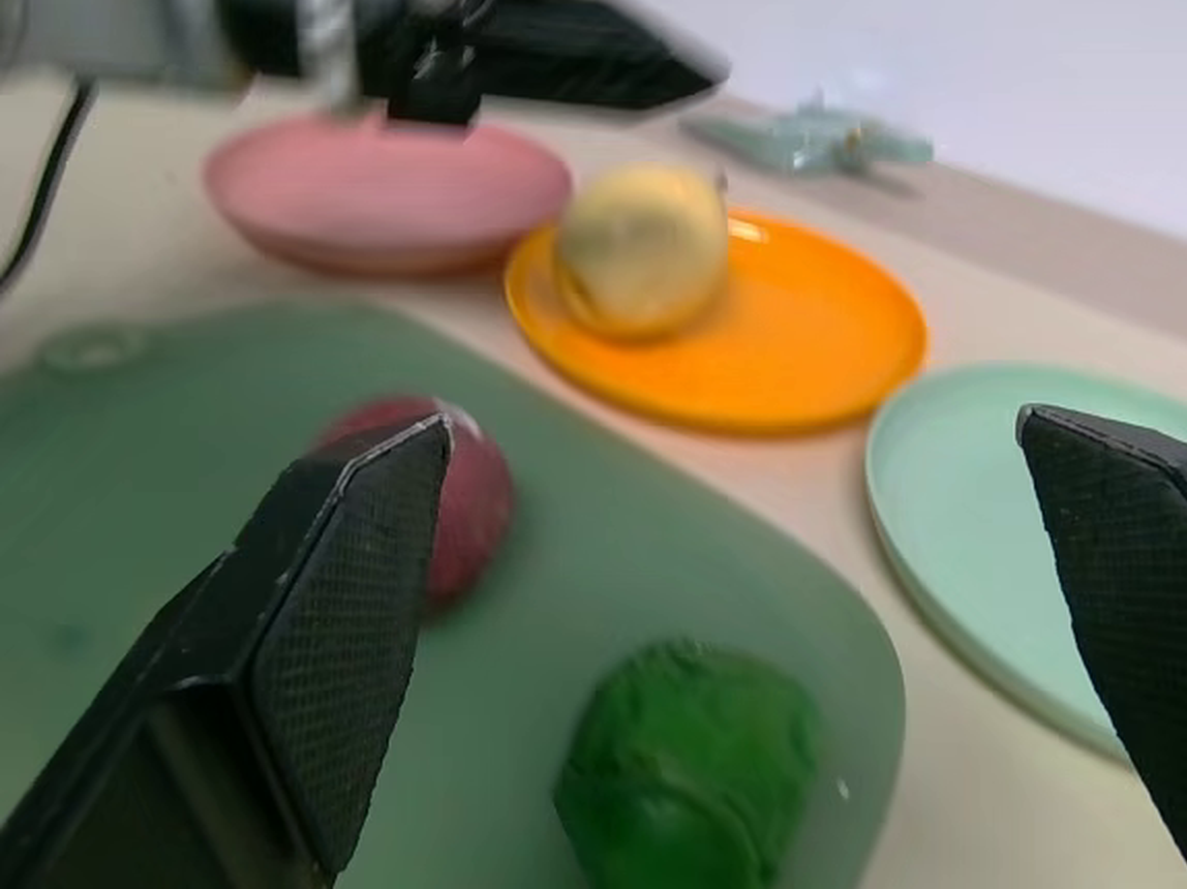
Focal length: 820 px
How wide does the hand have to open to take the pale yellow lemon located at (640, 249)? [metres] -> To grasp the pale yellow lemon located at (640, 249), the gripper must open about 0.072 metres.
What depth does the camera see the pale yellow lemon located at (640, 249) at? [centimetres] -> In this image, the depth of the pale yellow lemon located at (640, 249) is roughly 32.7 centimetres.
